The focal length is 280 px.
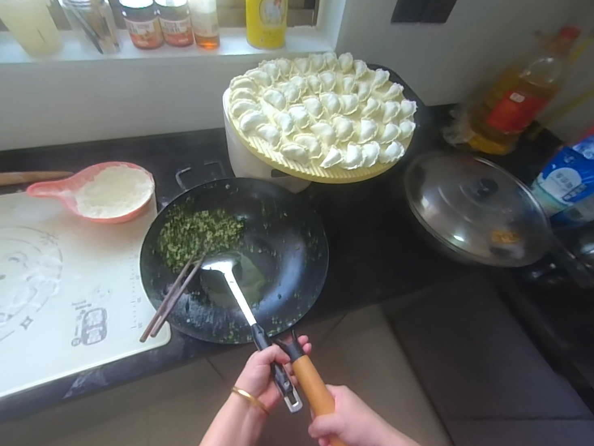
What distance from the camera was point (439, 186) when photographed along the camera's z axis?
643mm

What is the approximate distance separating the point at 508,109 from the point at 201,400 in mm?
1158

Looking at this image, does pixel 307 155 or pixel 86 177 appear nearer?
pixel 307 155

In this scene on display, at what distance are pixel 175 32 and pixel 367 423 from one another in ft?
2.674

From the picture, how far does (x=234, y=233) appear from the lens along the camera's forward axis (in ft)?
2.024

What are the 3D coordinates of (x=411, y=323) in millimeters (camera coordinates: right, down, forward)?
(444, 389, 1076)

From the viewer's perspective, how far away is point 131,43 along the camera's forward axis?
0.629 m

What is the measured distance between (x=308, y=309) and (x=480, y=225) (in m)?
0.439

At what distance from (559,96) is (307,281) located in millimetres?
1013

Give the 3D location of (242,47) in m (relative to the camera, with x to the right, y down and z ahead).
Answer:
(-0.139, -0.443, 0.701)

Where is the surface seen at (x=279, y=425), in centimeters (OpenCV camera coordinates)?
(-6.0, 70.3, 96.6)

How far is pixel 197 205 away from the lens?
1.965 feet

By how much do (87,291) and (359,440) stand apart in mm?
529

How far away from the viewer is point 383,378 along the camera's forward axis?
1.123 meters

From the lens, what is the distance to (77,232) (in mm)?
600

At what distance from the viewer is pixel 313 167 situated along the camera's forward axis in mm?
512

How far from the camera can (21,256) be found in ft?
1.812

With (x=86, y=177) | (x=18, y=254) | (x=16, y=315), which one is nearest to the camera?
(x=16, y=315)

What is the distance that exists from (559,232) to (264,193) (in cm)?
76.8

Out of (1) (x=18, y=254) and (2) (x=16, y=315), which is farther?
(1) (x=18, y=254)

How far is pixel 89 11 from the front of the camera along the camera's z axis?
22.28 inches

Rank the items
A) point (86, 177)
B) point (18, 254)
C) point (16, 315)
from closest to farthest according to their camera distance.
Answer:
point (16, 315)
point (18, 254)
point (86, 177)
